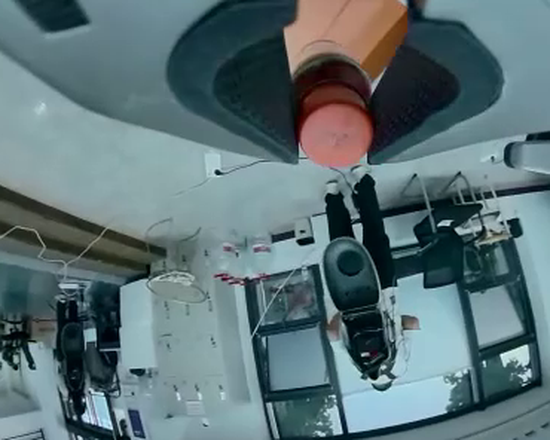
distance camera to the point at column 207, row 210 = 6.6 feet
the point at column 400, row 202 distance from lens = 7.3 feet
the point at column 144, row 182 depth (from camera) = 5.1 feet
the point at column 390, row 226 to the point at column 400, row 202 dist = 0.9 feet
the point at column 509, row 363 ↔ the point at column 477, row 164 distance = 8.1 feet
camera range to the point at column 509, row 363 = 4.5 feet
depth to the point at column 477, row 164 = 5.0 feet
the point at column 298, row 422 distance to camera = 6.8 feet
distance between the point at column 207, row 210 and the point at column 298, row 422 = 8.8 feet
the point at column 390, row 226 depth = 7.4 feet
